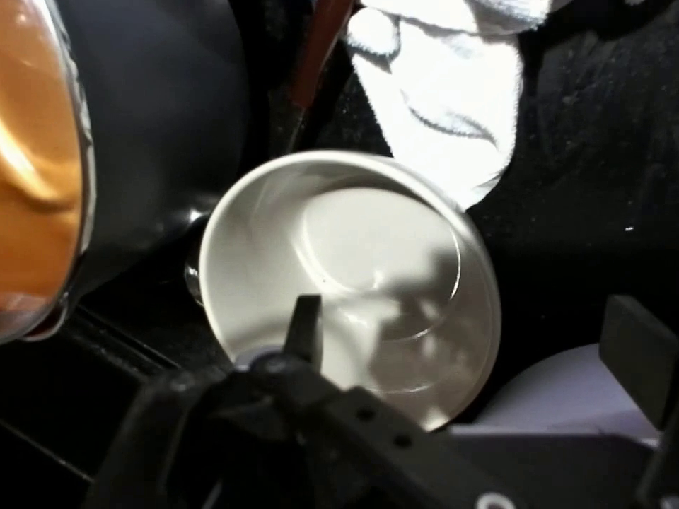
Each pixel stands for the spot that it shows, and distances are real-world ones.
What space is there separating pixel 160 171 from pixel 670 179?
0.25m

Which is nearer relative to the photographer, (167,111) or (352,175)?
(167,111)

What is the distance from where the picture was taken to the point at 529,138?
0.27 metres

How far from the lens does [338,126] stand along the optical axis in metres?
0.30

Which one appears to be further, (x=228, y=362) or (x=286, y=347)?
(x=228, y=362)

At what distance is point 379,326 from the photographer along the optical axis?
333 millimetres

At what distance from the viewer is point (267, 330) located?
12.37 inches

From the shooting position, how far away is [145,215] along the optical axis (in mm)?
240

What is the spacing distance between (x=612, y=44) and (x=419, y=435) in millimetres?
235

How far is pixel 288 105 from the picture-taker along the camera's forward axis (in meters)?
0.31

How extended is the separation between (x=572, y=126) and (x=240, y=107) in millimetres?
176

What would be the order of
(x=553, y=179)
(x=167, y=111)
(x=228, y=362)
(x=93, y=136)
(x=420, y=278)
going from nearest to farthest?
1. (x=93, y=136)
2. (x=167, y=111)
3. (x=553, y=179)
4. (x=420, y=278)
5. (x=228, y=362)

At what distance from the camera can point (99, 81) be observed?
18.9 cm

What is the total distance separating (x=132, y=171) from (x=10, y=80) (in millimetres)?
202

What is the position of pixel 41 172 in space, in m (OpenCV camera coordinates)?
(-0.211, -0.058, 0.379)

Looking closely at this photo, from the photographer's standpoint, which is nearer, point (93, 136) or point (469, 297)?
point (93, 136)

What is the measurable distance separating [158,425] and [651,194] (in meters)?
0.26

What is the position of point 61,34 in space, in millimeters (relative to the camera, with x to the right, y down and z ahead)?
(-91, -72, 174)

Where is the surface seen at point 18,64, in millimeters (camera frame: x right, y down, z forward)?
(-205, -122, 343)

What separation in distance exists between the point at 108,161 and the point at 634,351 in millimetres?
187

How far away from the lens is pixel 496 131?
241 mm

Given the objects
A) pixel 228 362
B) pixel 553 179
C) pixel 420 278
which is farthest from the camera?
pixel 228 362

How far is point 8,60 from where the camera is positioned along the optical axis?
34.2cm
